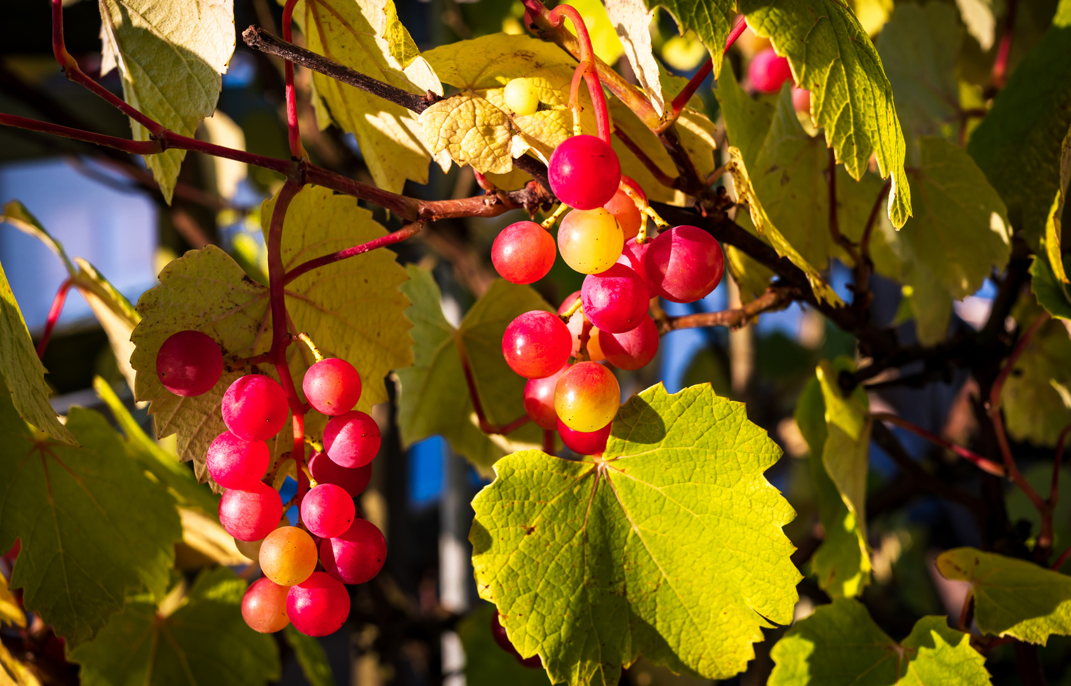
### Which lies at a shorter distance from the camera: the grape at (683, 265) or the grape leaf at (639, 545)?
The grape.

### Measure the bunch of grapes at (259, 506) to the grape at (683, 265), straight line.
11.1 cm.

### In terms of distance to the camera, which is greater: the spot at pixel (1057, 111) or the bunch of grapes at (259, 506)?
The spot at pixel (1057, 111).

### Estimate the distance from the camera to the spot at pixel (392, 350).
28.5 cm.

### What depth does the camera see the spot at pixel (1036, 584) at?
30.8 cm.

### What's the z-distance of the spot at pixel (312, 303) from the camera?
27.6 cm.

